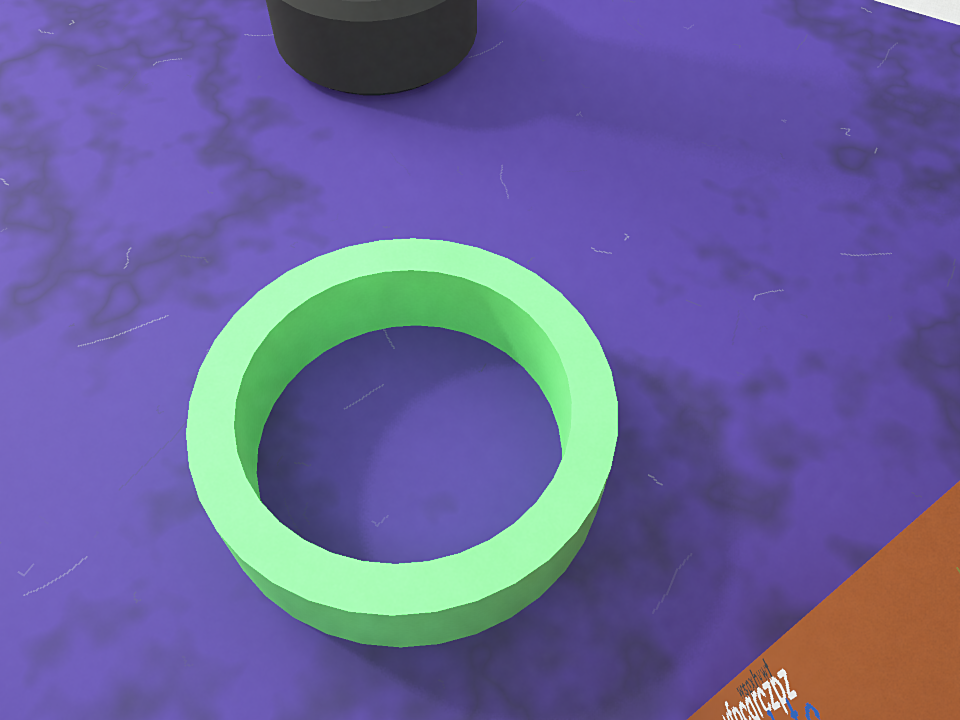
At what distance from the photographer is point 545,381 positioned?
0.217 metres

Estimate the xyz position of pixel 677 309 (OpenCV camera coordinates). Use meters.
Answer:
(0.055, -0.014, 0.237)

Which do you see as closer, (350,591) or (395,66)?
(350,591)

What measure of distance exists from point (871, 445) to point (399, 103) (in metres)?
0.178

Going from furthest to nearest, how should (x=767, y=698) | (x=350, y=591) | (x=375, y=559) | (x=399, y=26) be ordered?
(x=399, y=26), (x=375, y=559), (x=350, y=591), (x=767, y=698)

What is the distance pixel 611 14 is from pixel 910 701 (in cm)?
27.1

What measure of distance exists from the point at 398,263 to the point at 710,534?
0.330 feet

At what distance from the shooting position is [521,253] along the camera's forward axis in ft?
0.812

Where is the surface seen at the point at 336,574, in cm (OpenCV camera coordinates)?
(-2.9, 4.3, 17.0)

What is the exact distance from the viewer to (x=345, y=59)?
0.879 ft

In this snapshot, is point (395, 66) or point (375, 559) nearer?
point (375, 559)

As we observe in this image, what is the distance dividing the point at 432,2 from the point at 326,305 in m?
0.109

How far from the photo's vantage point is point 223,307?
236 mm

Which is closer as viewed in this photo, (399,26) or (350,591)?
(350,591)

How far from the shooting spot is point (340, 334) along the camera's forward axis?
0.744ft

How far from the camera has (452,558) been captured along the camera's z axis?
0.172 meters

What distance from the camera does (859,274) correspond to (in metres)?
0.244

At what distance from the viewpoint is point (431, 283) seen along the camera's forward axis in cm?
21.7

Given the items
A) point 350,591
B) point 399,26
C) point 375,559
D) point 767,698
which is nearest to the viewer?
point 767,698

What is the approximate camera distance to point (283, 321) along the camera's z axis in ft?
0.673

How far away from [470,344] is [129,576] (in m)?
0.101

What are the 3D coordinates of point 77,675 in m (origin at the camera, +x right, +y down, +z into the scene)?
(-0.086, 0.068, 0.182)

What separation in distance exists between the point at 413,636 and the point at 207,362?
3.07 inches
